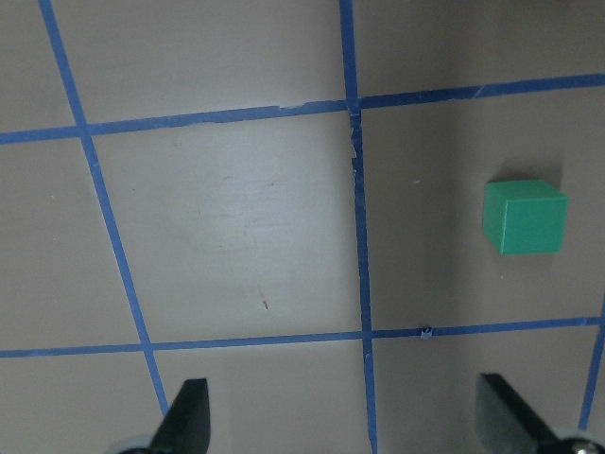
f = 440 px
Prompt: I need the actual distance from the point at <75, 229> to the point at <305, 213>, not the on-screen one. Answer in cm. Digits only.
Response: 22.6

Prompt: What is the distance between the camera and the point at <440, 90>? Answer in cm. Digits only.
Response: 36.3

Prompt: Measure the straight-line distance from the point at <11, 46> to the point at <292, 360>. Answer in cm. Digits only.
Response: 39.3

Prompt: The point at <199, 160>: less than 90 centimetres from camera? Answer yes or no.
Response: Yes.

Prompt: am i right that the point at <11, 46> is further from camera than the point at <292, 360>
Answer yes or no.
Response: No.

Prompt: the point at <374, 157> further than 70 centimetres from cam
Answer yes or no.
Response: No.

